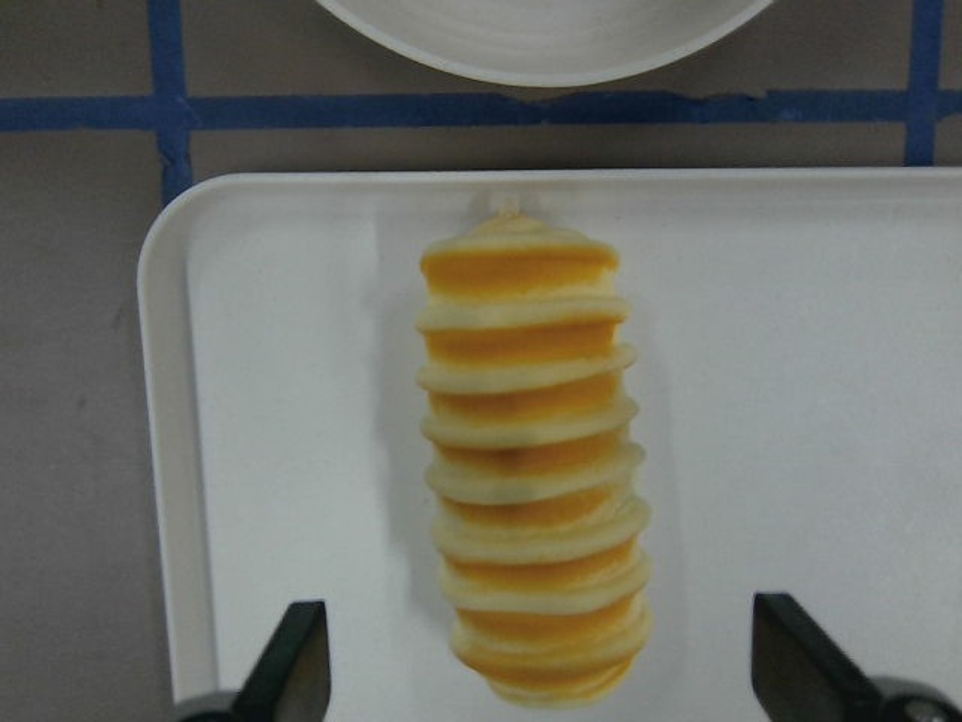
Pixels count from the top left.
Operator check: the plate near (x=792, y=327) left or right of TCP?

Should be right.

How far forward along the approach axis does the plate near (x=792, y=327) sit relative to the gripper's fingertips (centimetres)?

8 centimetres more.

Compute the up-down displacement of the plate near (x=792, y=327) from the gripper's pointing axis in the gripper's own frame. I need it in centimetres.

Go 6 centimetres up.

